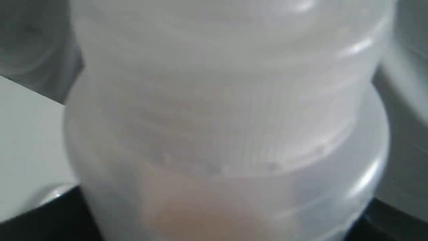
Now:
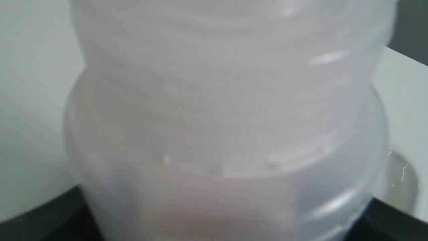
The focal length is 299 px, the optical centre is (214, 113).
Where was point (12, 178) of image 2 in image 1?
out of view
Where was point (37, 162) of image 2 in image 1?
out of view
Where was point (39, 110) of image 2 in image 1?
out of view
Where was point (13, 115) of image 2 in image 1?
out of view
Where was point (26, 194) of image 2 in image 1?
out of view
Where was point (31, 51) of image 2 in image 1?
out of view
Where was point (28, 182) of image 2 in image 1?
out of view
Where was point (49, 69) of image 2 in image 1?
out of view
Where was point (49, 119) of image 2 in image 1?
out of view
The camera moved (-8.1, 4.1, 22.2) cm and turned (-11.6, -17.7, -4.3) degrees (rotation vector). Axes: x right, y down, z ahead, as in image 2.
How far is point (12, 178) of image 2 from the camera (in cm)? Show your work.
Same point in image 1: out of view, so can't triangulate
Depth by eye ≈ 19.6 cm
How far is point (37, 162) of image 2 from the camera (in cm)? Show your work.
Same point in image 1: out of view, so can't triangulate
Depth by eye ≈ 20.4 cm
